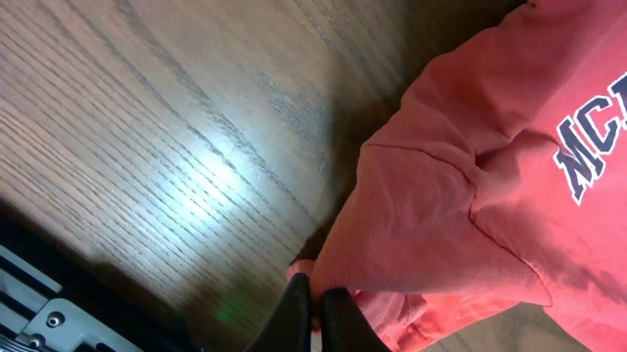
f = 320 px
- How far apart, point to point, are pixel column 229, row 71 and pixel column 40, row 311? Report lengths in centimeters.
= 17.4
- Say the depth of pixel column 9, row 138. Report lengths in centimeters.
= 18.4
- From this vantage point, how far off is pixel column 245, row 230? Report lengths in centimeters.
= 20.3
- How far are pixel column 56, row 83 and pixel column 390, row 95 from each other? Report lengths in centimeters.
= 19.0
- Depth reading at pixel column 56, row 83? Report lengths in centimeters.
= 17.7
- How far off is pixel column 229, row 71 from whoever took this picture? Report lengths in centimeters.
= 18.0
- Any idea how far pixel column 9, row 138 is from pixel column 13, row 193? Report lengths in centimeters.
= 3.4
- Compute the depth of pixel column 390, row 95 in camera coordinates. Report lengths in centimeters.
= 18.6
